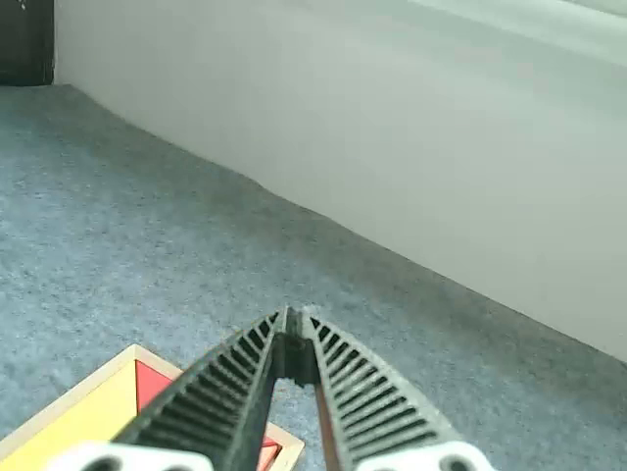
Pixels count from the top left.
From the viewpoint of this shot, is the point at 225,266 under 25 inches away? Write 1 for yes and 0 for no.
1
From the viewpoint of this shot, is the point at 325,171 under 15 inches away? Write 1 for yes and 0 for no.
0
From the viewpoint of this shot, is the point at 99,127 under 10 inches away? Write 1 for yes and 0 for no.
0
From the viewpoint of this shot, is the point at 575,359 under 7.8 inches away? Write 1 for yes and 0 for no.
0
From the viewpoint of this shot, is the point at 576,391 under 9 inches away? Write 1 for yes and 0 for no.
0
